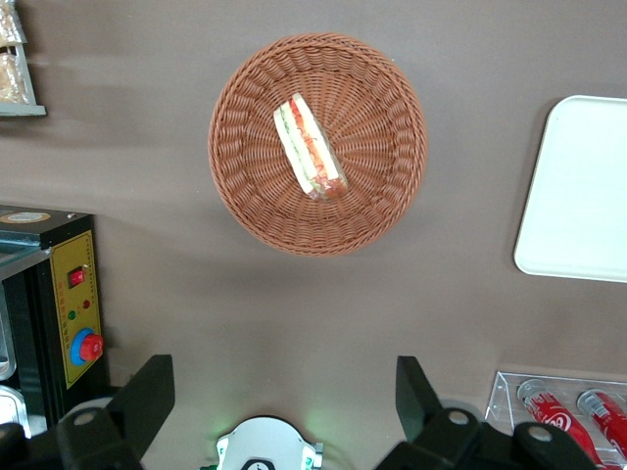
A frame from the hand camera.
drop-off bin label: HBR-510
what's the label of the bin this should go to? it should go to the bin labelled HBR-510.
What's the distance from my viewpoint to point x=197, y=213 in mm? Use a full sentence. Seen from the camera, point x=197, y=213 lies at a depth of 600 millimetres.
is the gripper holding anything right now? no, the black jaws at the bottom look empty.
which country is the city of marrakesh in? marrakesh is in morocco.
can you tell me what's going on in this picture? a robot's gripper is over a grey surface with a wrapped sandwich in a wicker basket, a white tray, some red bottles or cans in a clear holder and a black and yellow machine around it.
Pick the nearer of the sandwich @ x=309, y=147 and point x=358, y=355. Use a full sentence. Of the sandwich @ x=309, y=147 and point x=358, y=355, the one in front from the camera's view is the sandwich @ x=309, y=147.
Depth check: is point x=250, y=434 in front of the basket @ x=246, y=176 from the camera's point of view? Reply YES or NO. NO
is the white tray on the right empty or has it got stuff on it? the part of it that's in view is empty.
